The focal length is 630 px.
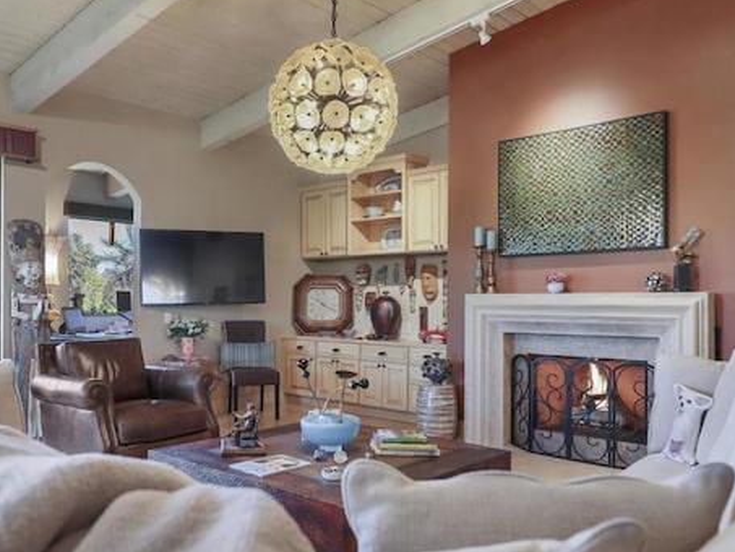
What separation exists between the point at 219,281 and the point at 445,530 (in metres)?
5.34

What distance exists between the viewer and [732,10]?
402cm

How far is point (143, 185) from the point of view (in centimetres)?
544

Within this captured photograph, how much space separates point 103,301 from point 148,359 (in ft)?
11.4

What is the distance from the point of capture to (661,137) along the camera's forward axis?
421 cm

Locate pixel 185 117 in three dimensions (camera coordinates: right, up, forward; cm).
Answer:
(-170, 147, 578)

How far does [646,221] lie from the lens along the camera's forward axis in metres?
4.24

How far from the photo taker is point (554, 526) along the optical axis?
78cm

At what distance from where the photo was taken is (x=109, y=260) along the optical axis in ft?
27.7

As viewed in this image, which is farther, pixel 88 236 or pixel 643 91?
pixel 88 236

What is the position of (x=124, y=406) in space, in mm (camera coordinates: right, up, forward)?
(-1505, -808, 3724)

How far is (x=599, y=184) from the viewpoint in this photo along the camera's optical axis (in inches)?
174

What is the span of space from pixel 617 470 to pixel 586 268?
136cm

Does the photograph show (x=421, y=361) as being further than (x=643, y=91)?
Yes

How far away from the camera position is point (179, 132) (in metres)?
5.75

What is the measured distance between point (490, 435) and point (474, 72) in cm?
281

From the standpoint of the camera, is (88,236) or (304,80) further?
(88,236)

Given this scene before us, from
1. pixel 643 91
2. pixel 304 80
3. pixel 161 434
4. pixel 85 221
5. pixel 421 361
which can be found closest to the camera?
pixel 304 80

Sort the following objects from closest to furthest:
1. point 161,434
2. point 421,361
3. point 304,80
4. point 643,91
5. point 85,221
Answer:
point 304,80
point 161,434
point 643,91
point 421,361
point 85,221

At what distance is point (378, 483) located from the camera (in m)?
0.80

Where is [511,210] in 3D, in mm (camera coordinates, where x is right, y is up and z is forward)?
(1061, 483, 4805)

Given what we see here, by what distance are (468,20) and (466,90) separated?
0.95 meters

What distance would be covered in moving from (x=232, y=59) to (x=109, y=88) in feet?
3.60
